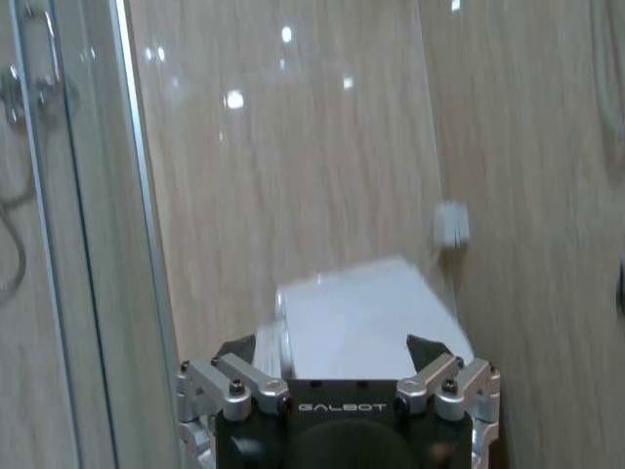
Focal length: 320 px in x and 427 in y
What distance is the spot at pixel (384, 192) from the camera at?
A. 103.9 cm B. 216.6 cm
A
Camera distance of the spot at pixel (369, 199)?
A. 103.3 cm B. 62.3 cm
A
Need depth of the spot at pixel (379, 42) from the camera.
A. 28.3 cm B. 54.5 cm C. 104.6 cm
C
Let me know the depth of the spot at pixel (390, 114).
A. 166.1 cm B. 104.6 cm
B
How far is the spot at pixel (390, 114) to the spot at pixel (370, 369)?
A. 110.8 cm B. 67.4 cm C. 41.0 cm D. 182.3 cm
B
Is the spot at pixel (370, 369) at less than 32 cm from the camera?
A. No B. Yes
A
